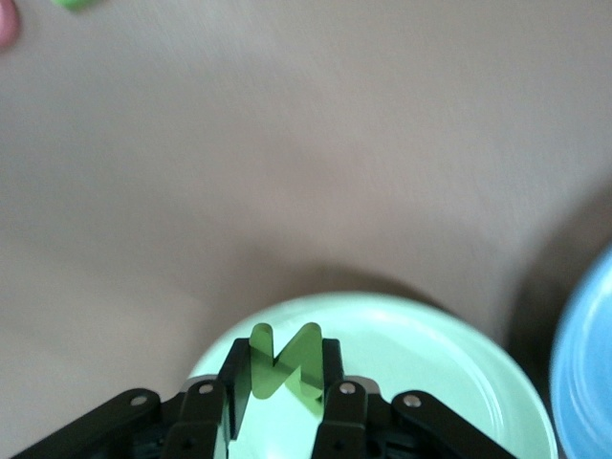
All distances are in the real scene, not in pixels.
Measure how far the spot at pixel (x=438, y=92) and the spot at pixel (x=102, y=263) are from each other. about 20.3 centimetres
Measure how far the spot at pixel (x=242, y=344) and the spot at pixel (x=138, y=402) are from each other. about 5.0 centimetres
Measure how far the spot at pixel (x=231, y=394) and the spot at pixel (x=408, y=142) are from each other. about 13.5 centimetres
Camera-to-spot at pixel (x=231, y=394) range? about 12.4 centimetres
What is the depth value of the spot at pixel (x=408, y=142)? about 18.0 centimetres
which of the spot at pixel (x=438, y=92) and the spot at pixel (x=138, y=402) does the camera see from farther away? the spot at pixel (x=438, y=92)
